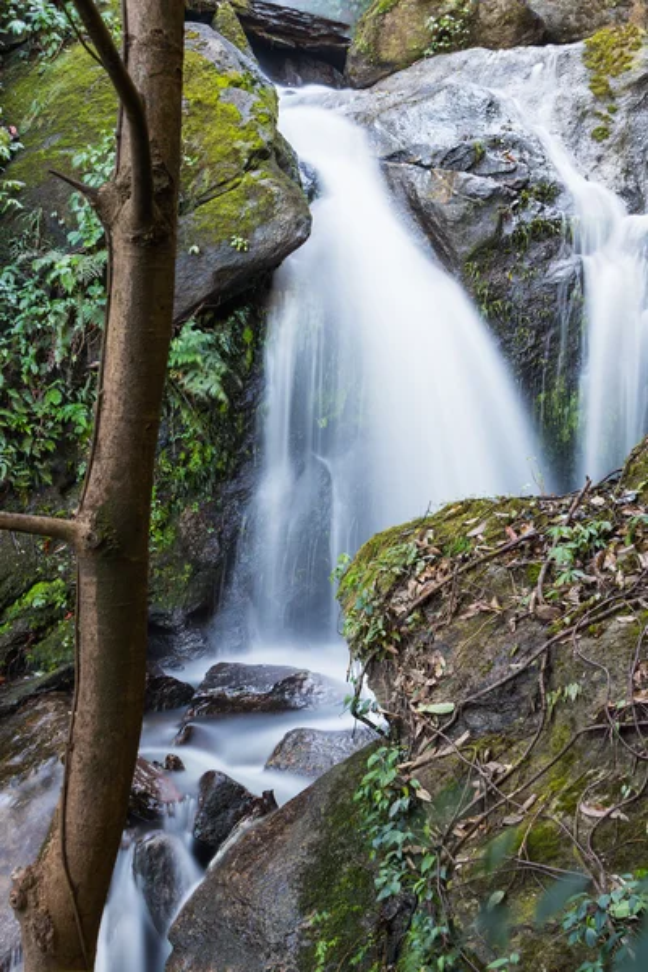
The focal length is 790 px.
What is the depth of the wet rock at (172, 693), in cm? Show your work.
Endpoints: (144, 693), (194, 693)
Physical size ~ 36.5 cm
Size in pixels = 194 - 144 = 50 px
Distance = focal length * physical size / size in pixels = 790 * 36.5 / 50 = 576.7 cm
